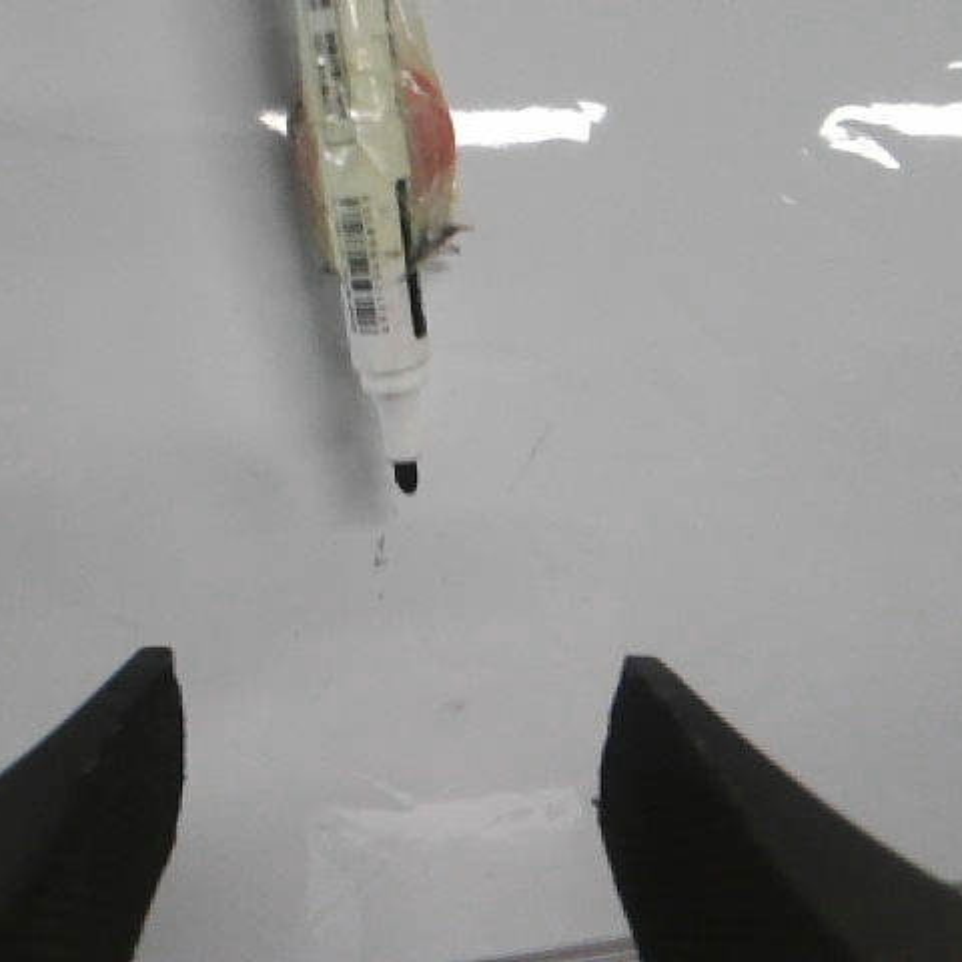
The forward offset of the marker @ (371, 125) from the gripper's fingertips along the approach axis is 7.8 cm.
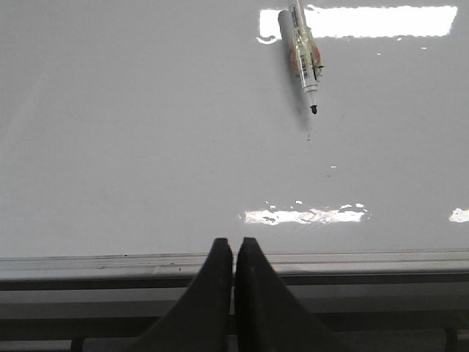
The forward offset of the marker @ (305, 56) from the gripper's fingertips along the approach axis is 25.5 cm.
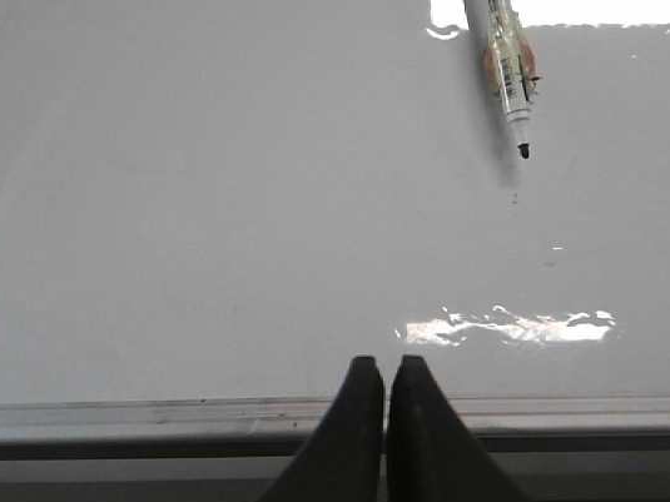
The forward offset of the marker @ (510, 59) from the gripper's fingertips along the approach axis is 25.7 cm.
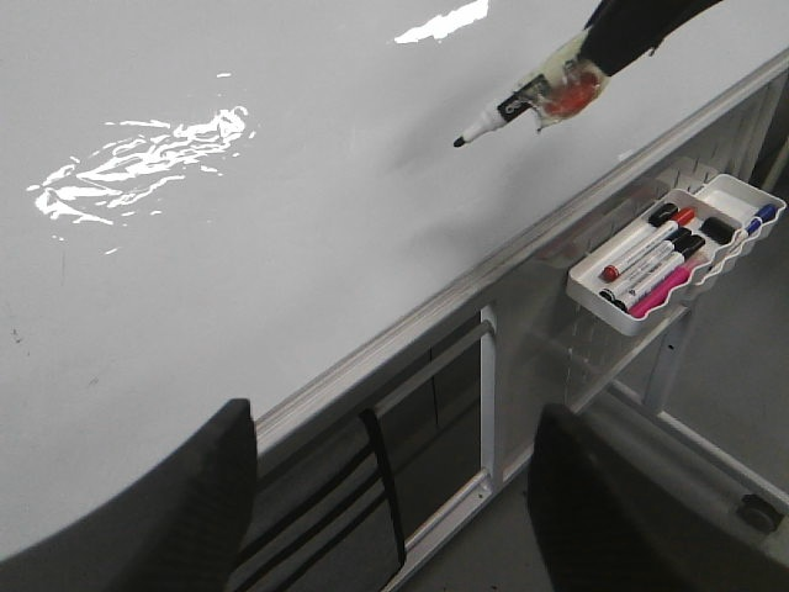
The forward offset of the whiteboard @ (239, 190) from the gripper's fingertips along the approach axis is 23.7 cm.
